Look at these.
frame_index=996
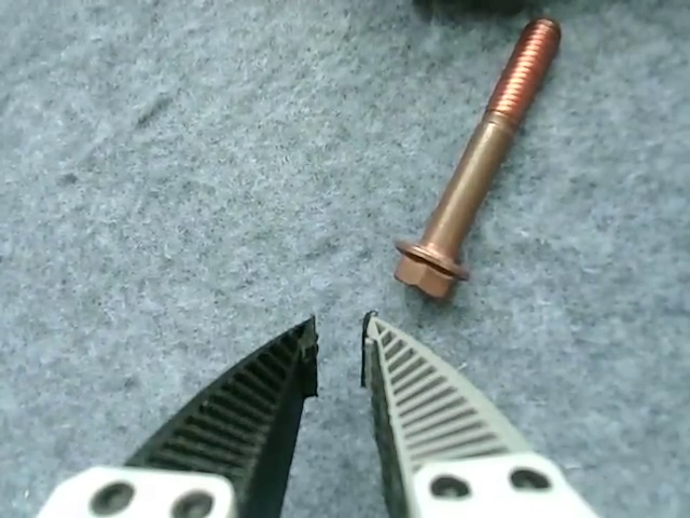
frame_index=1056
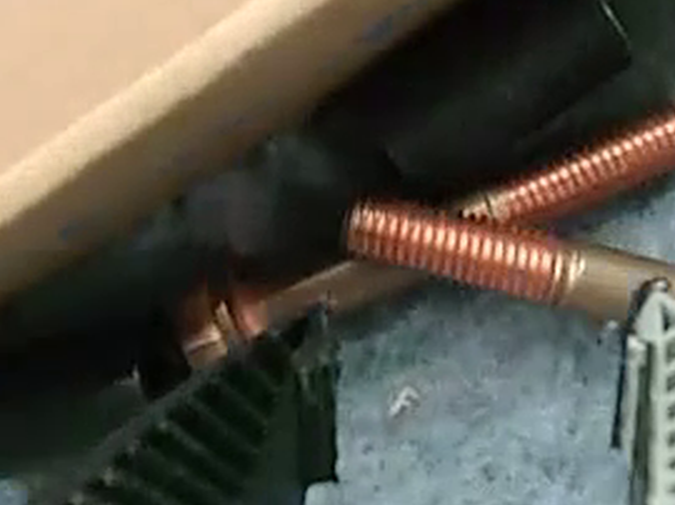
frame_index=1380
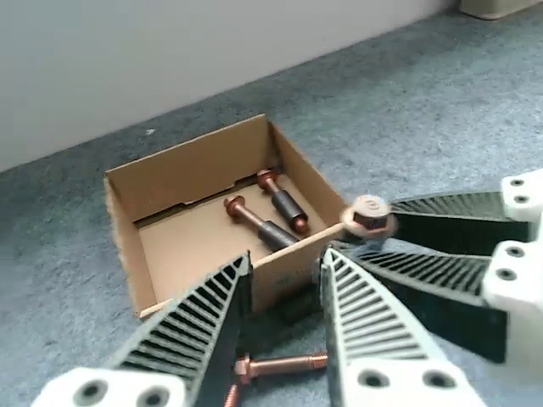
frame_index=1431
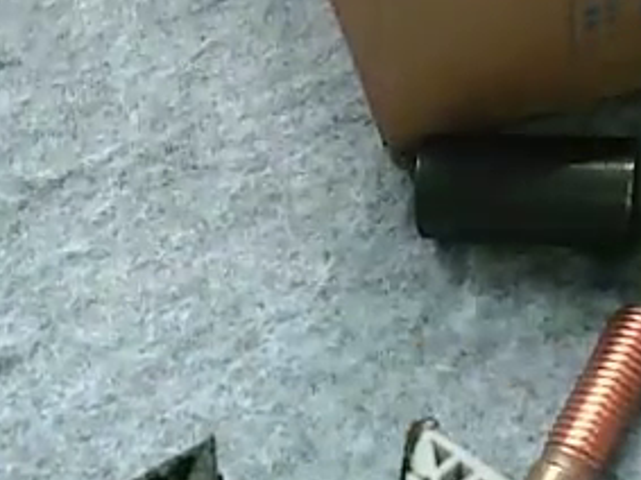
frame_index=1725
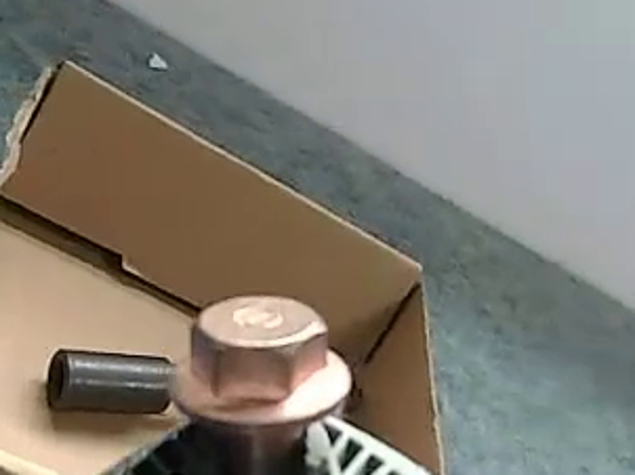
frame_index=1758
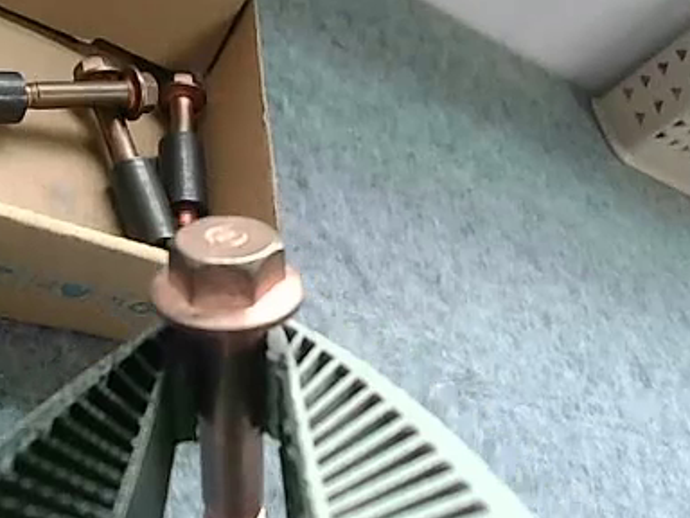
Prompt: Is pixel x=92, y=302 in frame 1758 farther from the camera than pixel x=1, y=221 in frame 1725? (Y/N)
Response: N

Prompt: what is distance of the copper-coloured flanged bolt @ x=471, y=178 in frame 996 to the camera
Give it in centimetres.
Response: 12.1 cm

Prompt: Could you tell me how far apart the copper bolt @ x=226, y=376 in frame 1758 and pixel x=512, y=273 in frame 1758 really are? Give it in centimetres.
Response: 36.0 cm

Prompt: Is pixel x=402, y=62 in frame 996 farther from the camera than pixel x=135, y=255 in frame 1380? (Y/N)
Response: N

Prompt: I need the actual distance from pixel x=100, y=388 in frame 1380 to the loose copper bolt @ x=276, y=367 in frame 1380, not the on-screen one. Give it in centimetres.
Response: 17.6 cm

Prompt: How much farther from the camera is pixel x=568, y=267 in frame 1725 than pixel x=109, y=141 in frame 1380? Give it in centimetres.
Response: 12.7 cm

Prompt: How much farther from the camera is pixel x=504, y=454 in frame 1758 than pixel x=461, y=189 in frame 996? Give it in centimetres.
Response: 24.8 cm

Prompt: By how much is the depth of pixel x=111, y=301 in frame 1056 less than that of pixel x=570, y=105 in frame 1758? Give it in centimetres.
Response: 48.4 cm

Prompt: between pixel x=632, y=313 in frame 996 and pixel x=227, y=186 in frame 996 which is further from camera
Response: Pixel x=227, y=186 in frame 996

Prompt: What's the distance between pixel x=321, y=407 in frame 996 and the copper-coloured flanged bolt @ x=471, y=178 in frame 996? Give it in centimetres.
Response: 7.6 cm

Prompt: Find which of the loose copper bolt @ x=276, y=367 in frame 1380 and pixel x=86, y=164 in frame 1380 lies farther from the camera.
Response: Pixel x=86, y=164 in frame 1380

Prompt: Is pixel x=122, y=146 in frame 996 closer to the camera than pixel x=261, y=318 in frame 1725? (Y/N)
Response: N

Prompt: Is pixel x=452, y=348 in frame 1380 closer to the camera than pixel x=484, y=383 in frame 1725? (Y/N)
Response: Y

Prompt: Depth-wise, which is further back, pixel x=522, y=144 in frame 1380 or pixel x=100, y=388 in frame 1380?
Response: Pixel x=522, y=144 in frame 1380

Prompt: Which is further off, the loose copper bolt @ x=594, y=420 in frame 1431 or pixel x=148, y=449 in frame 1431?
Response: Pixel x=148, y=449 in frame 1431

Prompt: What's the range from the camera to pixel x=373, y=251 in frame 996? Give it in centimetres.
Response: 13.7 cm

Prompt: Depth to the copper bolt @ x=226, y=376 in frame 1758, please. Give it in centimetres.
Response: 11.4 cm

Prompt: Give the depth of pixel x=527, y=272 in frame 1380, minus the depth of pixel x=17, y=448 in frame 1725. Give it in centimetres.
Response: -15.1 cm

